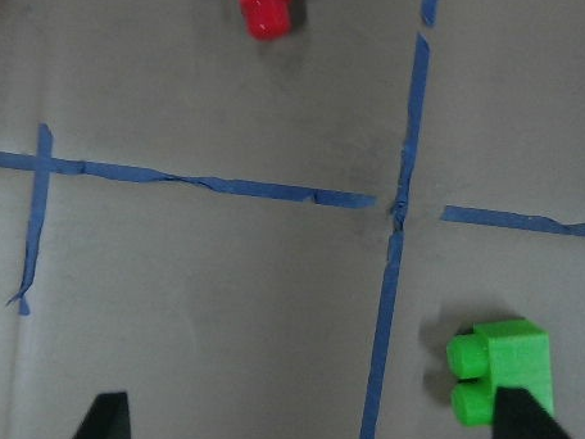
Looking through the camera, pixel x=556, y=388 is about 420 mm away.
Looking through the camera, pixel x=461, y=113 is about 393 mm away.
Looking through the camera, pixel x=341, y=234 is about 400 mm away.
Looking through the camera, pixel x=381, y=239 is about 401 mm away.
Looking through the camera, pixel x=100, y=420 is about 131 mm away.
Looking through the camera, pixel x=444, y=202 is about 400 mm away.
